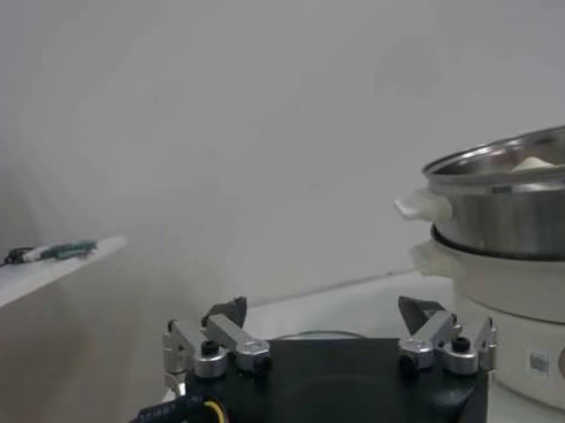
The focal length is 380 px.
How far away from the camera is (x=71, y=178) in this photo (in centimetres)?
77.5

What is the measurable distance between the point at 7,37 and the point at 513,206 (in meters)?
0.896

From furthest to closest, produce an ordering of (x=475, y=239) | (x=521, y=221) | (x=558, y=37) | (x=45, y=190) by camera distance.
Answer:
(x=45, y=190) → (x=558, y=37) → (x=475, y=239) → (x=521, y=221)

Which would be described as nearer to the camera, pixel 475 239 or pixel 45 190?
pixel 475 239

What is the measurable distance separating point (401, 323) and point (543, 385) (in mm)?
252

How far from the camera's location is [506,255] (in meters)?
0.292

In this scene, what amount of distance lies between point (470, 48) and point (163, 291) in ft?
2.424

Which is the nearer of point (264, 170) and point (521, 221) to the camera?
point (521, 221)

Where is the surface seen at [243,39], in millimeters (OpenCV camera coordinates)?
(-69, -308, 682)

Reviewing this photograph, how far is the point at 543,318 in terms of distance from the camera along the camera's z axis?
0.286 m

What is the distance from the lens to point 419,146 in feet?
2.208

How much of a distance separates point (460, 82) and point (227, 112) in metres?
0.421

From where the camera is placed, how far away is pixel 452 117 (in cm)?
65.6

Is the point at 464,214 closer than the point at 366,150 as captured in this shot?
Yes

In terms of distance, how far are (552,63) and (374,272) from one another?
0.482 meters

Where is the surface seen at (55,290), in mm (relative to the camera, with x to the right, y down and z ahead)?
(-480, 167, 822)

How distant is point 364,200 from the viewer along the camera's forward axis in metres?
0.706

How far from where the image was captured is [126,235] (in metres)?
0.781

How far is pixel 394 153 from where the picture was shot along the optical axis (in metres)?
0.682

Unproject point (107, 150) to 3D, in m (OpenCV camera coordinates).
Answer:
(-0.340, -0.120, 0.755)

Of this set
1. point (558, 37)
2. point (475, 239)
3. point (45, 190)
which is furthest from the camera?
point (45, 190)

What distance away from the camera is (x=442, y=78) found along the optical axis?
2.121ft

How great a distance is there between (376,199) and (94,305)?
2.055 feet
